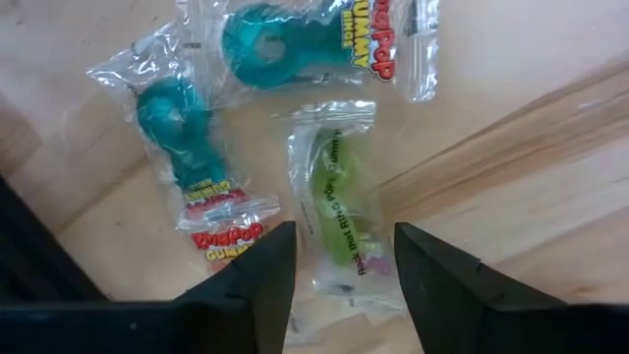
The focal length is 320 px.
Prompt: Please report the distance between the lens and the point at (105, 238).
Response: about 5.7 inches

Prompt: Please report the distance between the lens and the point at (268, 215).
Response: about 4.8 inches

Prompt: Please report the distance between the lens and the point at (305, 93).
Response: about 4.1 inches

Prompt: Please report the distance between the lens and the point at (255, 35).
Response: about 3.8 inches

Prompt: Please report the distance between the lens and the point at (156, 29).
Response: about 4.3 inches

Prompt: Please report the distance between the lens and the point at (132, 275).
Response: about 5.9 inches

